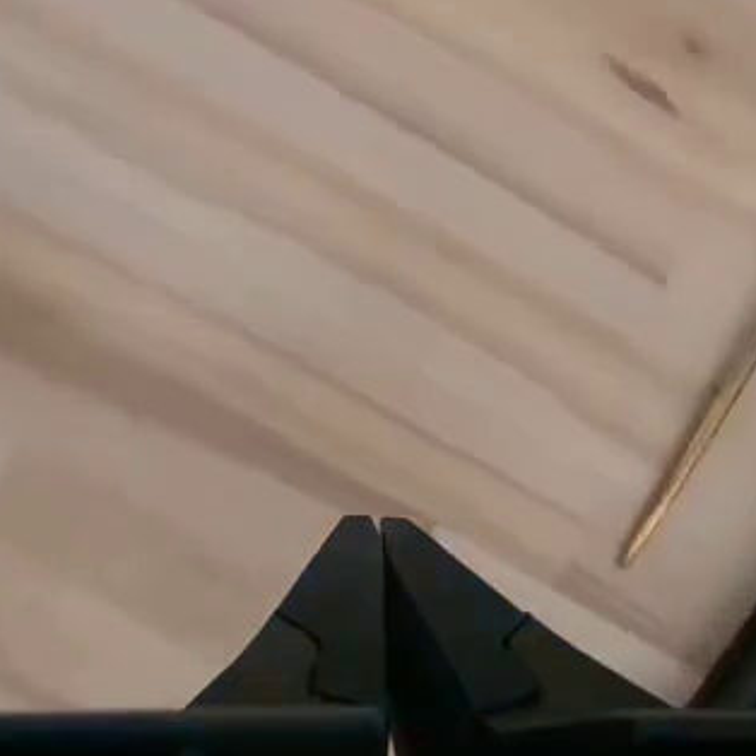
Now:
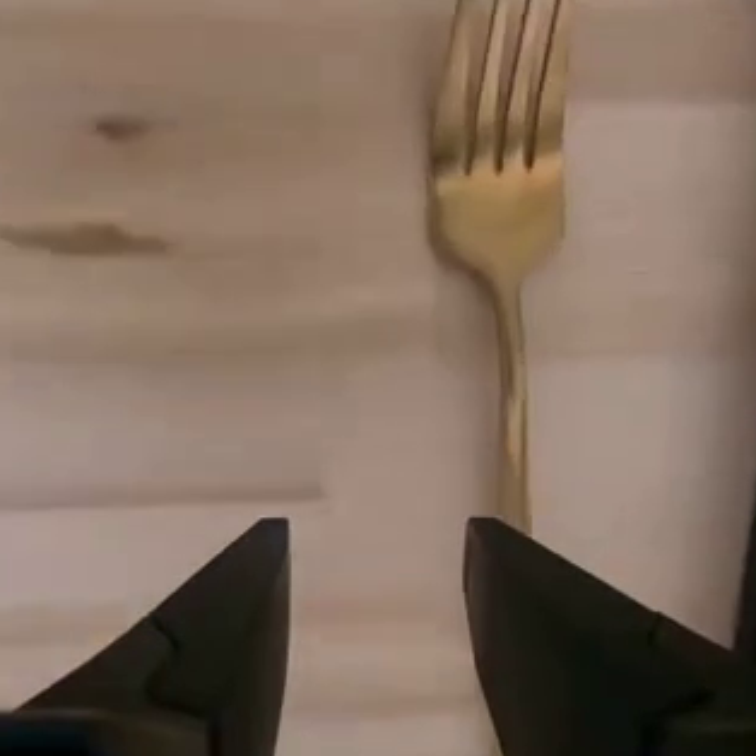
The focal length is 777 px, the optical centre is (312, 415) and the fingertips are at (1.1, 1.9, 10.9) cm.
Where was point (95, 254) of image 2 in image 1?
[645, 97]
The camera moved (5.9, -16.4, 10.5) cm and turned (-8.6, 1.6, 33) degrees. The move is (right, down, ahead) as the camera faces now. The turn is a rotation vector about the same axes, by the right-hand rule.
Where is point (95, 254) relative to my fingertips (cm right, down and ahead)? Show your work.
In image 1: (645, 97)
Lens distortion: small
With the camera's turn undone = (645, 97) rotated by (8.6, -1.6, -33) degrees = (371, -181)
Parallax in y = -181 - 254 = -435 px
Pixels from centre = -181 - 415 = -596 px
Depth = (focal length * move down - pixels from centre * move ahead) / parallax = (777 * (-16.4) - (-596) * 10.5) / (-435) = (-12742.8 - (-6258)) / (-435) = -6484.8 / (-435) = 14.9 cm
Right of the camera = (x - centre x) * depth / focal length = (95 - 312) * 14.9 / 777 = -4.2 cm
Down from the camera = (y - centre y) * depth / focal length = (254 - 415) * 14.9 / 777 = -3.1 cm
From the fingertips = (right, down, depth) - fingertips = (-4.2, -3.1, 14.9) - (1.1, 1.9, 10.9) = (-5.3, -5.0, 4.0) cm
Is that point where the fingertips would close? no
